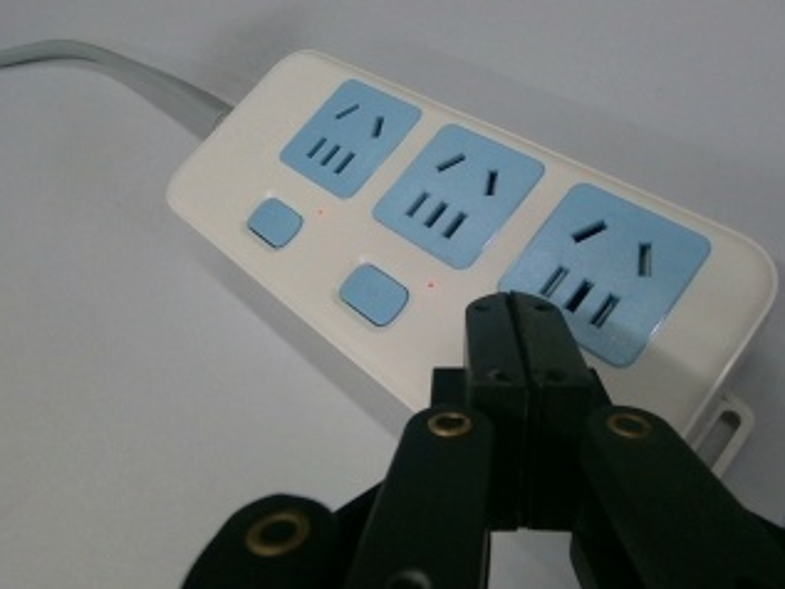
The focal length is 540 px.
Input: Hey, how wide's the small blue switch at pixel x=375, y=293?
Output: 1.1 cm
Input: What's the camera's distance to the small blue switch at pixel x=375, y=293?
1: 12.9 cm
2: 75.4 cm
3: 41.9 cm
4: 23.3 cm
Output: 1
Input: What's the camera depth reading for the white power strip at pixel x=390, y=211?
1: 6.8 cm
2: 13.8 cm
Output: 2
